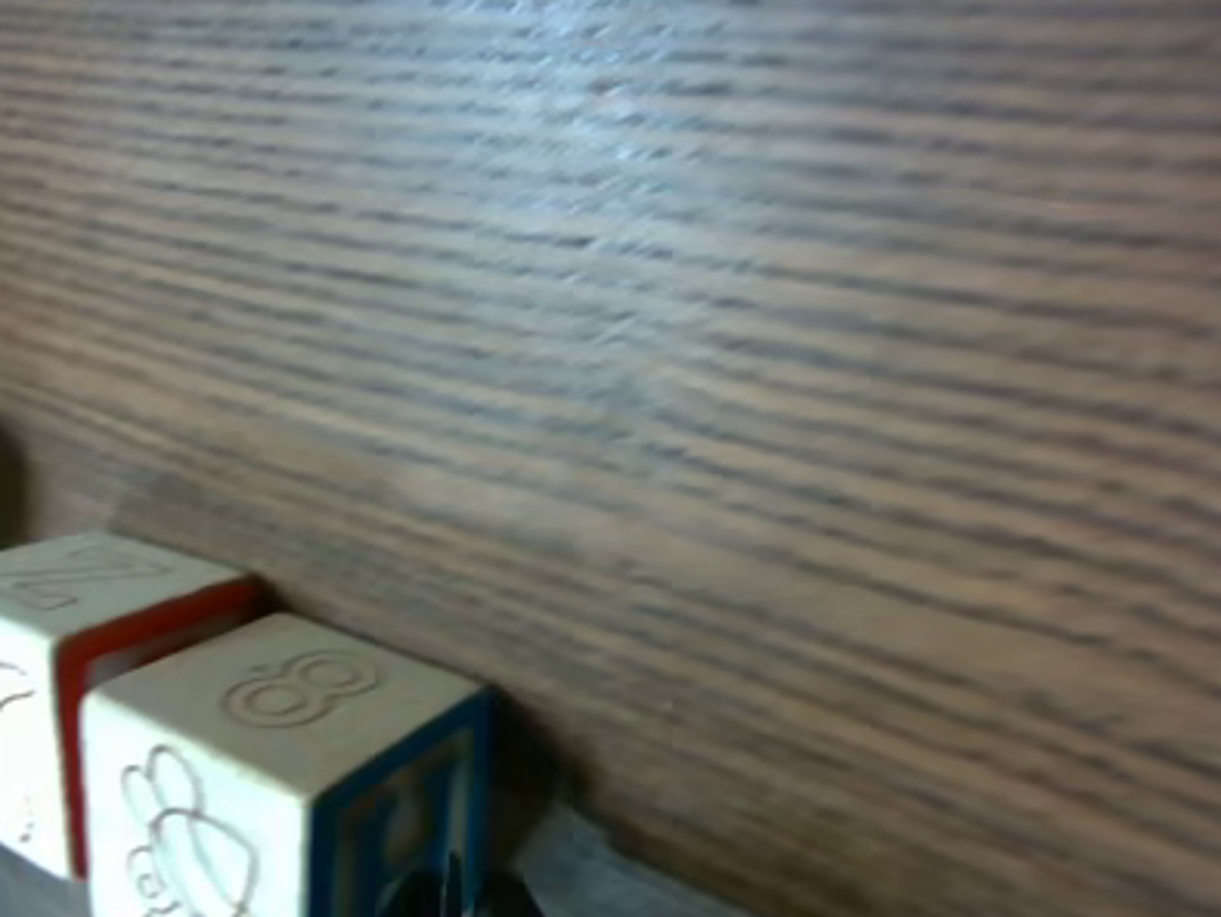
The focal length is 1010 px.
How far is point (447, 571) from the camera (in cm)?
10.8
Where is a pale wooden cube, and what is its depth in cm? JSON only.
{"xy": [283, 763], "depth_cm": 8.9}
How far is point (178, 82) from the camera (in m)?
0.113
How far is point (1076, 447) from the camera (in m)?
0.073
